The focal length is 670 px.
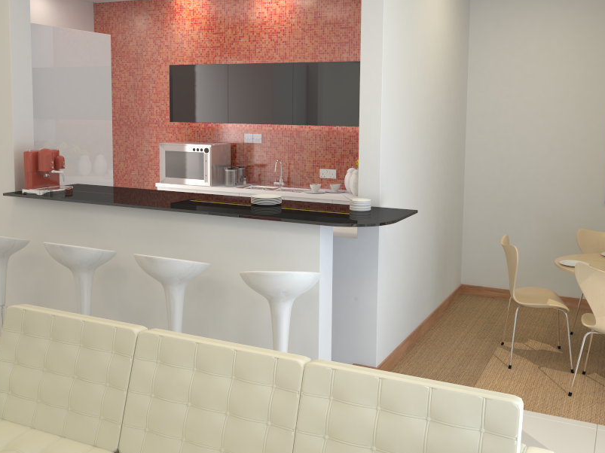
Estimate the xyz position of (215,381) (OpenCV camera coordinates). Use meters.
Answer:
(-0.34, 0.61, 2.68)

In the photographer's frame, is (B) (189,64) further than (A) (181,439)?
Yes

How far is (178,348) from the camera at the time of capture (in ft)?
9.10

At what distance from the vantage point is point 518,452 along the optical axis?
2.19 metres

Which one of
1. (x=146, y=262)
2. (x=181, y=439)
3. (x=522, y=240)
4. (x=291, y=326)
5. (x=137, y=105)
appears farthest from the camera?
(x=137, y=105)

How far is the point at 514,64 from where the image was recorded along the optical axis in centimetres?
627

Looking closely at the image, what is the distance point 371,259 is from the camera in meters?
4.56

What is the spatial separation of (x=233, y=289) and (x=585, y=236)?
3036mm

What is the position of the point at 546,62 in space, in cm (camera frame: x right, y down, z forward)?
(231, -154, 614)

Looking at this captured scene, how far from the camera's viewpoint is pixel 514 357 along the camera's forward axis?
5145 mm

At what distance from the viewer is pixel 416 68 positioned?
4.96 metres

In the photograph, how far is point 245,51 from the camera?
298 inches

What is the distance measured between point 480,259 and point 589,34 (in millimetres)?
2397

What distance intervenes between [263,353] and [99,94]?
414 cm

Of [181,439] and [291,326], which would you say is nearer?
[181,439]

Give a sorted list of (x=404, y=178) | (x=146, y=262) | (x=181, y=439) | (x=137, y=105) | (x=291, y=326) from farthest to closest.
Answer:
(x=137, y=105)
(x=404, y=178)
(x=291, y=326)
(x=146, y=262)
(x=181, y=439)

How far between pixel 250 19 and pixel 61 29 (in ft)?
8.23

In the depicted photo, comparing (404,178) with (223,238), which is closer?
(223,238)

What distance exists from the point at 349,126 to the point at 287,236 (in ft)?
10.8

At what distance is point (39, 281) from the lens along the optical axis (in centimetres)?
513

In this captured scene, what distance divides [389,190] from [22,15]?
3049 millimetres

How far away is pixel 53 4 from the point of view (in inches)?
311

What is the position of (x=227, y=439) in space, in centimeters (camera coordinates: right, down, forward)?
(-29, 81, 263)
